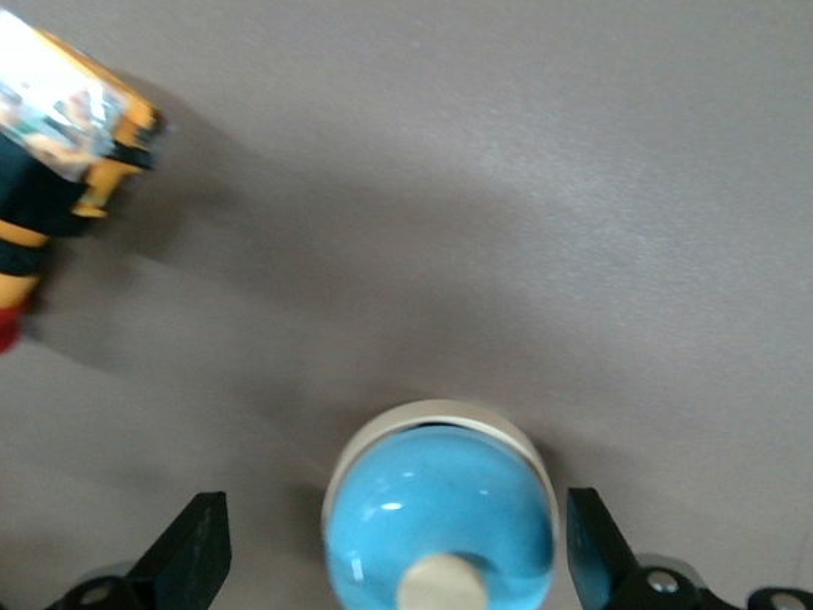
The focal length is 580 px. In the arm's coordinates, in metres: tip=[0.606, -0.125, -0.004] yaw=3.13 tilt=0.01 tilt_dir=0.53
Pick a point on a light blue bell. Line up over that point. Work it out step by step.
Light blue bell: at (439, 535)
Going straight down, the gripper lands at: (397, 500)
Gap right in the picture: about 0.012 m
Gap up in the picture: about 0.009 m (measured parallel to the ground, though from here the point appears below the landing spot)
Picture right, in the arm's axes = (cos(yaw), sin(yaw)) = (cos(3.13), sin(3.13)) = (-1.000, 0.012)
Picture up, in the arm's axes = (-sin(yaw), cos(yaw)) = (-0.012, -1.000)
Move = gap right * picture right + gap up * picture up = 0.012 * (-1.000, 0.012) + 0.009 * (-0.012, -1.000) = (-0.012, -0.009) m
Target = tip + move = (0.606, -0.125) + (-0.012, -0.009) = (0.594, -0.134) m
Distance to move = sqrt((-0.012)^2 + (-0.009)^2) = 0.015 m
Lined up already (within 0.02 m)? 0.015 < 0.02, so yes
